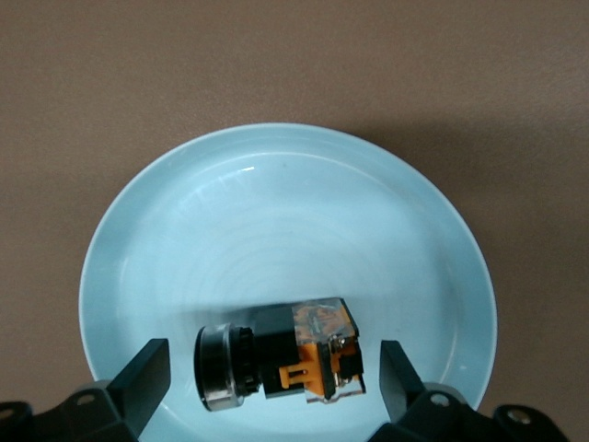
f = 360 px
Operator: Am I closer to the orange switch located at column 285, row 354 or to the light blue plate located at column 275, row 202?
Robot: Should be the orange switch.
